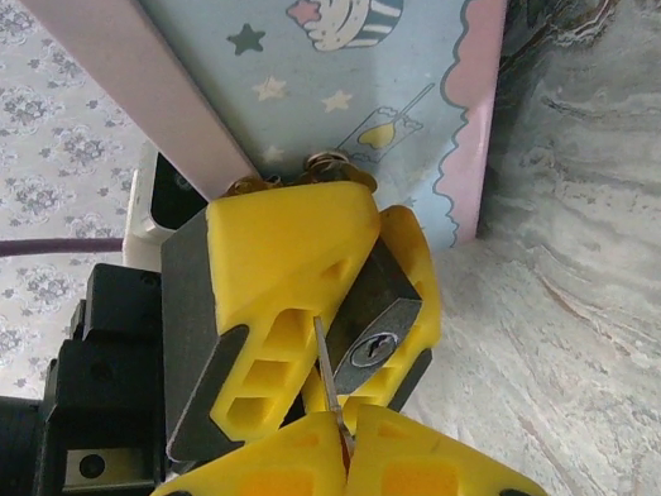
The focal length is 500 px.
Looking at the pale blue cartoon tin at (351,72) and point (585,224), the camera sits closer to the pale blue cartoon tin at (351,72).
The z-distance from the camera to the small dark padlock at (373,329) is 10.3 centimetres.
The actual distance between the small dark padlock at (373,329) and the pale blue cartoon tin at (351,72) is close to 5.2 centimetres.
